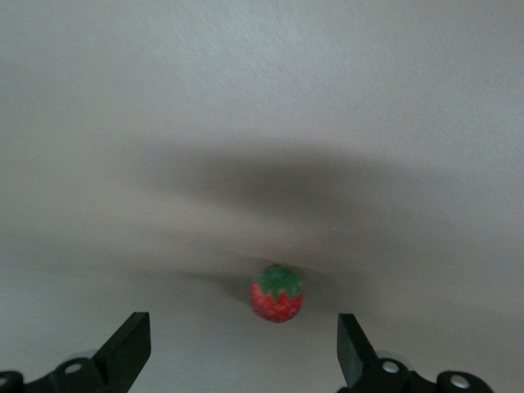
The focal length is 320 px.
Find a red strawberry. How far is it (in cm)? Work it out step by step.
Position in the image: (275, 291)
Opposite edges: (276, 264), (276, 322)
Size in the image = 322 - 264 = 58 px
Real size ~ 3.3 cm
Depth = focal length * real size / size in the image = 320 * 3.3 / 58 = 18.2 cm
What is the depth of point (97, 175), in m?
0.191
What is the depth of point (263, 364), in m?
0.224
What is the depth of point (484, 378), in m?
0.219
